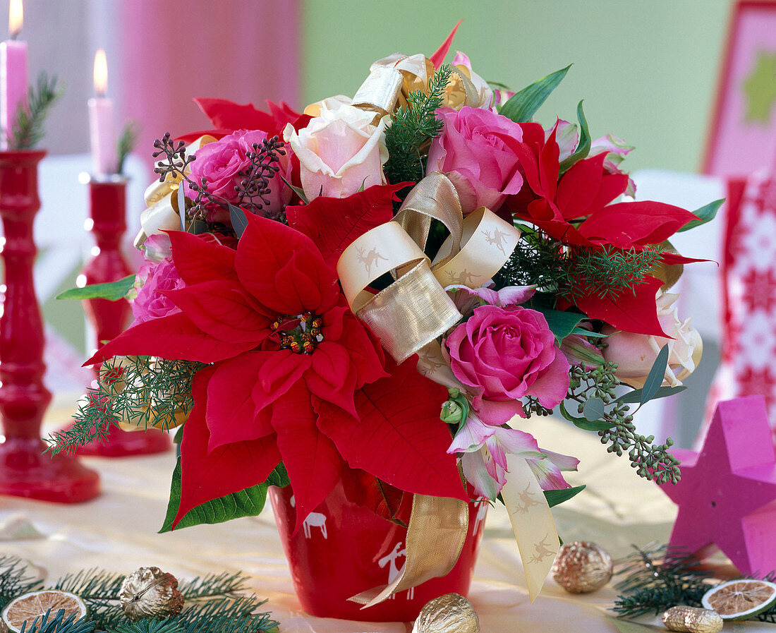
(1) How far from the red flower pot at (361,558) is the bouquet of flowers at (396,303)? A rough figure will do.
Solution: 17 cm.
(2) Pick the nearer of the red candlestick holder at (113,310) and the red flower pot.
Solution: The red flower pot.
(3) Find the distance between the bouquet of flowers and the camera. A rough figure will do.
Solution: 68 cm.
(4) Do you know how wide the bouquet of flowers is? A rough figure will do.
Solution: 35 cm.
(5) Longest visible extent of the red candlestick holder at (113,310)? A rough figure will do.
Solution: 25 cm.
